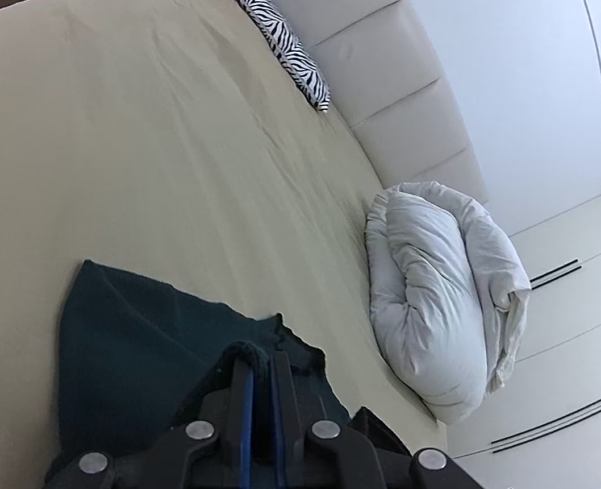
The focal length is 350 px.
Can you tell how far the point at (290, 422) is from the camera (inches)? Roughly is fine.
3 in.
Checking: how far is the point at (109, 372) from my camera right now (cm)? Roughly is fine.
18 cm.
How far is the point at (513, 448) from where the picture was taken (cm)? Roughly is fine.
149 cm.
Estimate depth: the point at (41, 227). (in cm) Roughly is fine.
18 cm.
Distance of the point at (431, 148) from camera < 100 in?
Yes.
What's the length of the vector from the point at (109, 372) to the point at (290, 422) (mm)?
152 mm.
